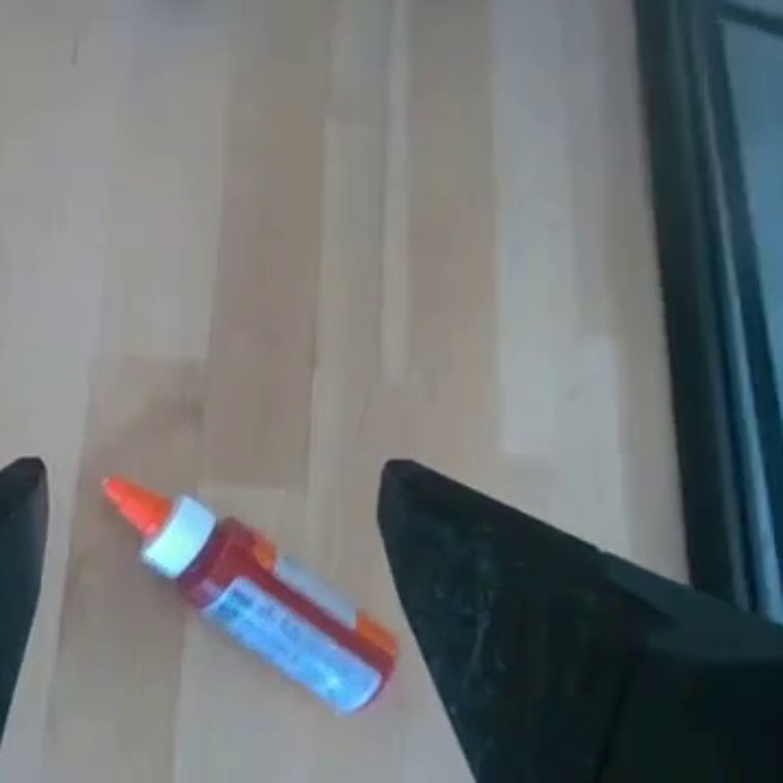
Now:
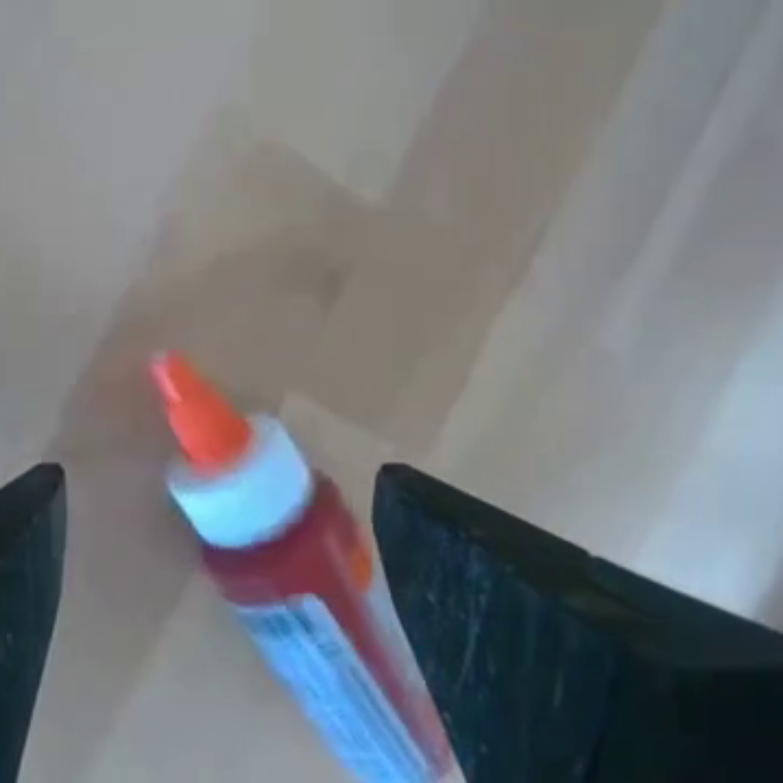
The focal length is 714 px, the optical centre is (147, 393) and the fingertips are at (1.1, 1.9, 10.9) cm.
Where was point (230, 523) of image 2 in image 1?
[178, 559]
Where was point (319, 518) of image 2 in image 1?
[226, 534]
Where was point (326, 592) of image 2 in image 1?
[246, 572]
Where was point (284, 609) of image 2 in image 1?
[226, 595]
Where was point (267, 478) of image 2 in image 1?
[185, 523]
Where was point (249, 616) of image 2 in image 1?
[212, 612]
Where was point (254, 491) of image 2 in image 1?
[181, 533]
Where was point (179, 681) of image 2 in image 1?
[204, 687]
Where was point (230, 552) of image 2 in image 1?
[184, 576]
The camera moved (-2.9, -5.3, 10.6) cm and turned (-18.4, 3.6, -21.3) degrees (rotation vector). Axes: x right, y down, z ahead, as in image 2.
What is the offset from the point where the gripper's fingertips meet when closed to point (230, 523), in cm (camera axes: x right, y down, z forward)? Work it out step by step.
Match in image 1: (178, 559)
Lens distortion: small
Corrected for the turn = (178, 559) rotated by (18.4, -3.6, 21.3) degrees = (114, 323)
Disparity in y = 323 − 523 = -200 px
Pixels from centre = 323 − 393 = -70 px
Depth = (focal length × move down − pixels from centre × move ahead) / disparity = (714 × (-5.3) − (-70) × 10.6) / (-200) = (-3784.2 − (-742)) / (-200) = -3042.2 / (-200) = 15.2 cm
Right of the camera = (x − centre x) × depth / focal length = (230 − 147) × 15.2 / 714 = 1.8 cm
Down from the camera = (y − centre y) × depth / focal length = (523 − 393) × 15.2 / 714 = 2.8 cm
From the fingertips = (right, down, depth) − fingertips = (1.8, 2.8, 15.2) − (1.1, 1.9, 10.9) = (0.7, 0.9, 4.3) cm
Between the fingers? no
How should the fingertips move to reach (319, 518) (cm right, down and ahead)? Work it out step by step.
Match in image 1: (226, 534)
Lens distortion: small
Corrected for the turn = (226, 534) rotated by (18.4, -3.6, 21.3) degrees = (167, 318)
Disparity in y = 318 − 518 = -200 px
Pixels from centre = 318 − 393 = -75 px
Depth = (focal length × move down − pixels from centre × move ahead) / disparity = (714 × (-5.3) − (-75) × 10.6) / (-200) = (-3784.2 − (-795)) / (-200) = -2989.2 / (-200) = 14.9 cm
Right of the camera = (x − centre x) × depth / focal length = (319 − 147) × 14.9 / 714 = 3.6 cm
Down from the camera = (y − centre y) × depth / focal length = (518 − 393) × 14.9 / 714 = 2.6 cm
From the fingertips = (right, down, depth) − fingertips = (3.6, 2.6, 14.9) − (1.1, 1.9, 10.9) = (2.5, 0.7, 4.0) cm
Between the fingers? no
